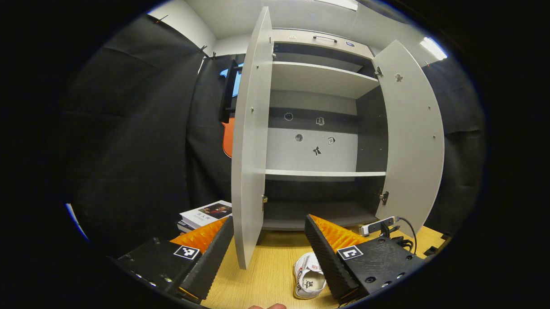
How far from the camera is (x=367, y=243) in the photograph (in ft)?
0.22

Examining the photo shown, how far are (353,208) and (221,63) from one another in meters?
1.38

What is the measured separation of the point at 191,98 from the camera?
30.19 inches

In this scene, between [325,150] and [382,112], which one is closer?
[382,112]

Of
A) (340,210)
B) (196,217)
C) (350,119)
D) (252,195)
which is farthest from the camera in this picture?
(350,119)

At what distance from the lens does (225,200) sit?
0.85m

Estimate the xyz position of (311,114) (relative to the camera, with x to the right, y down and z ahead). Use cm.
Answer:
(18.3, -22.5, 67.9)

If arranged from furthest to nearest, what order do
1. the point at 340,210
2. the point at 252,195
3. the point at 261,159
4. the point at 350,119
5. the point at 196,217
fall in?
the point at 350,119 → the point at 340,210 → the point at 196,217 → the point at 261,159 → the point at 252,195

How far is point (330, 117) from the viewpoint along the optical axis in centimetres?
67.6

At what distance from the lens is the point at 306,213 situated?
19.82 inches

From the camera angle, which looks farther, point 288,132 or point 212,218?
point 288,132

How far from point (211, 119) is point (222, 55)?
699 mm

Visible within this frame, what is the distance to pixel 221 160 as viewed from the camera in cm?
82.1

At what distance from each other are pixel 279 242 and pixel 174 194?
0.63 metres

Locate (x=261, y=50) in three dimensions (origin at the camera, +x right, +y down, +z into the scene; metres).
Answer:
(-0.028, -0.244, 0.220)

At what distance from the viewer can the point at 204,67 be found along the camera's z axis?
81.9cm

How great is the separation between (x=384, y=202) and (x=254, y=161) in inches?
19.26

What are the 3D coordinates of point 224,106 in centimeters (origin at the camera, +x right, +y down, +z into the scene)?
(-7.5, -8.2, 19.6)

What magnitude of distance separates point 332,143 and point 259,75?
1.858ft

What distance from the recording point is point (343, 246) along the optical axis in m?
0.08

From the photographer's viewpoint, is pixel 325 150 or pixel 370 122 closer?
pixel 370 122

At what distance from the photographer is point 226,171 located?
82.9 cm

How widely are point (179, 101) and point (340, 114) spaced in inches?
36.11
